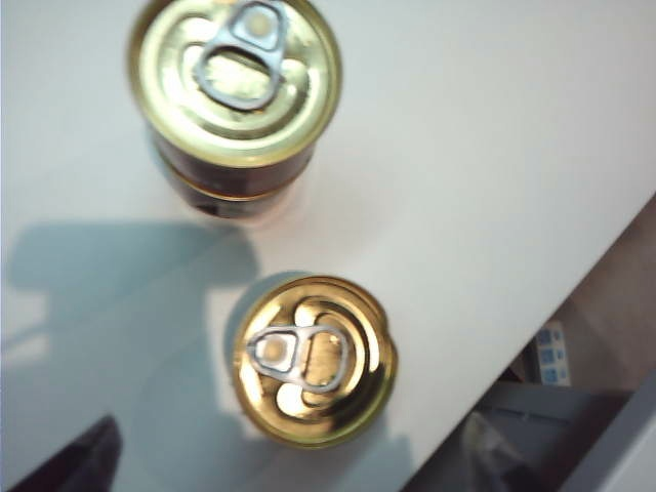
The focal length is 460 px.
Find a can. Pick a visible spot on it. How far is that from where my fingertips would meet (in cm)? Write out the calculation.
Where the fingertips would meet: pixel (291, 433), depth ≈ 9.5 cm
Can: pixel (236, 81), depth ≈ 11.8 cm
Ahead = object depth − fingertip depth = 11.8 − 9.5 = 2.3 cm
Right of the fingertips ≈ -1.6 cm
Down from the fingertips ≈ -8.0 cm
Distance = √(ahead² + right² + down²) = √(2.3² + (-1.6)² + (-8.0)²) = 8.5 cm
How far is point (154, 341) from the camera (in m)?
0.170
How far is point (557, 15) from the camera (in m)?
0.238
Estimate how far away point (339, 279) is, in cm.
15.2
